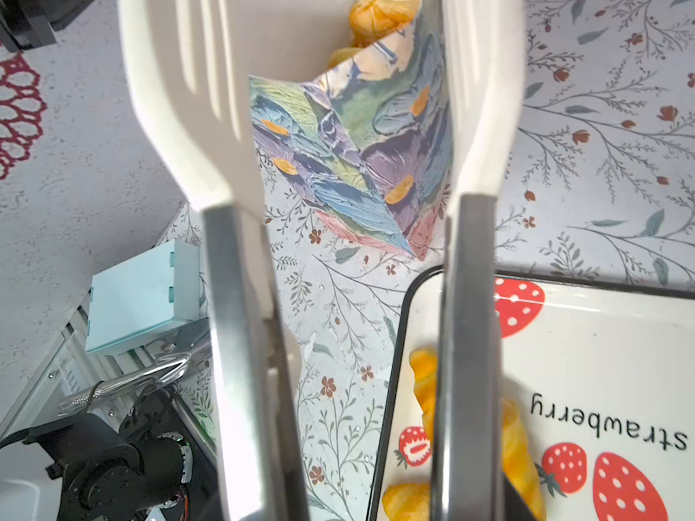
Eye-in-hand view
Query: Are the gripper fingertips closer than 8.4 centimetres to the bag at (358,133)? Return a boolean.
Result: false
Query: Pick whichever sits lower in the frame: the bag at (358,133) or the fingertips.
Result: the fingertips
